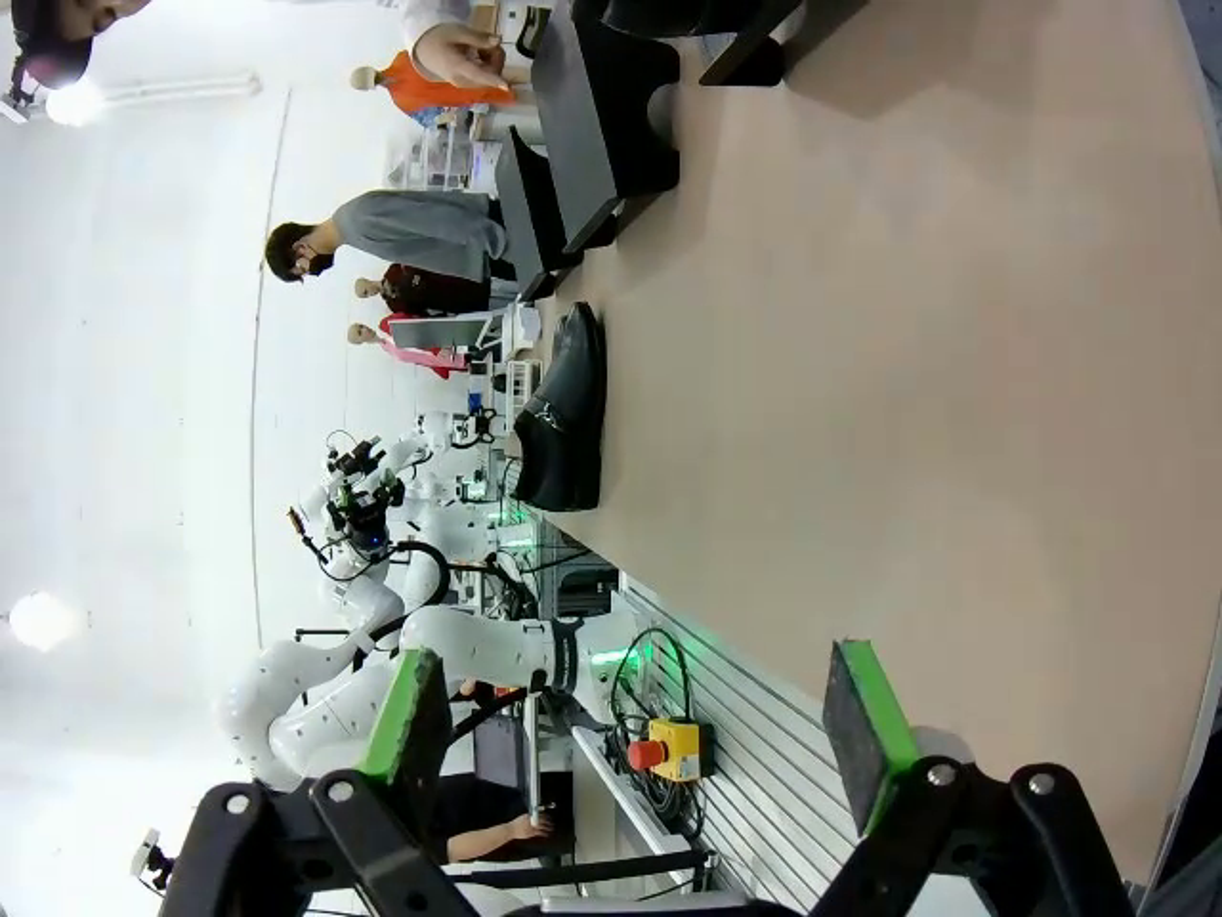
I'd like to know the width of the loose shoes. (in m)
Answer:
The loose shoes measure 0.098 metres across.
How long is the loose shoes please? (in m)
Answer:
End to end, the loose shoes span about 0.263 metres.
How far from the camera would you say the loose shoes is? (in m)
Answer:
The picture puts the loose shoes at a depth of 0.859 metres.
